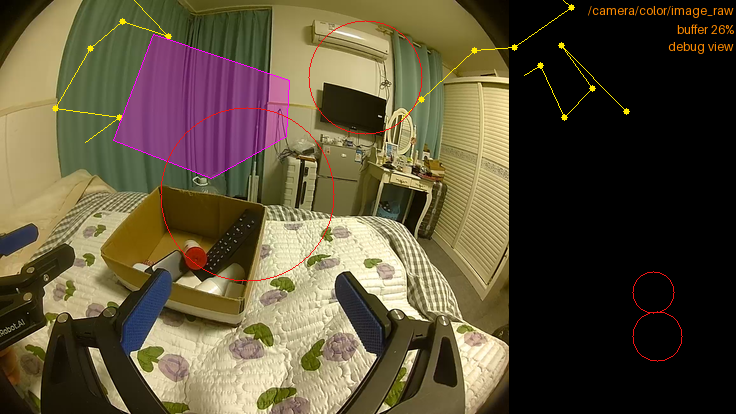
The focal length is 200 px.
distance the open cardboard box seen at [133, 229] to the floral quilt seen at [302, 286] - 11.6 in.
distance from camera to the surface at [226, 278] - 11.7 in.
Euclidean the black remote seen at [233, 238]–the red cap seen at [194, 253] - 2.7 in.
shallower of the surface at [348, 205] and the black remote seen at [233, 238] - The black remote seen at [233, 238].
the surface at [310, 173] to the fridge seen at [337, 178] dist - 10.3 in.
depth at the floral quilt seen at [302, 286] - 11.6 in.
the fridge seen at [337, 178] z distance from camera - 63.8 in.
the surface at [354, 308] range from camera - 3.0 in.
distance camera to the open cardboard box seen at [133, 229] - 11.3 in.
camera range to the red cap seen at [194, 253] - 11.5 in.
